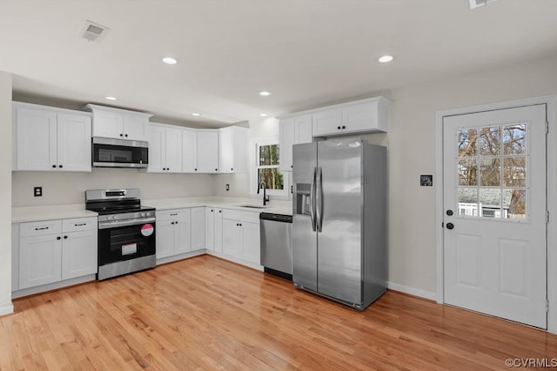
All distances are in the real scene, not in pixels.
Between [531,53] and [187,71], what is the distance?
318 cm

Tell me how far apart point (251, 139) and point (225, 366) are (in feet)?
13.0

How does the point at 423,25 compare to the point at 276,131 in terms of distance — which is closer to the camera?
the point at 423,25

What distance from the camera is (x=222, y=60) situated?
2674mm

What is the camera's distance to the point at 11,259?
10.6 ft

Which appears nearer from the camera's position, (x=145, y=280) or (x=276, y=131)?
(x=145, y=280)

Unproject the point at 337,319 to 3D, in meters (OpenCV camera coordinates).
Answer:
(0.59, 1.34, 2.87)

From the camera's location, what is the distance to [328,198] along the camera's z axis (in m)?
3.31

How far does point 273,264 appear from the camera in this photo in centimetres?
407

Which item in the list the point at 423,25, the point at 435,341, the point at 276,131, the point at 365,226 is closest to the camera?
the point at 423,25

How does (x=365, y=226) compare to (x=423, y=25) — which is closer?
(x=423, y=25)

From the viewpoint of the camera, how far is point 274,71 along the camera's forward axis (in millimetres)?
2949

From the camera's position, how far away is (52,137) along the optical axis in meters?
3.78

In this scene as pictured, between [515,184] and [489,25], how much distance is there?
1.55 meters

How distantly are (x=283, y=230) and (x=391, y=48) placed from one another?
98.2 inches

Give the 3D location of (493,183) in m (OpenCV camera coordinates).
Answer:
(2.18, -0.02, 2.90)

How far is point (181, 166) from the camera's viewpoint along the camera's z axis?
17.1ft

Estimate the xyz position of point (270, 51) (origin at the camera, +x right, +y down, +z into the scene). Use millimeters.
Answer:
(-72, -1159, 2484)

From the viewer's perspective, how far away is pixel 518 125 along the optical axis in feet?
9.06

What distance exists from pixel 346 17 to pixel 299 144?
6.47ft

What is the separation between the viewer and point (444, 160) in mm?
3176

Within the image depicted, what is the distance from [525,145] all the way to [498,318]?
5.62ft

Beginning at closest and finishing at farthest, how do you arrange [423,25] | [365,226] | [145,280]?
[423,25] < [365,226] < [145,280]
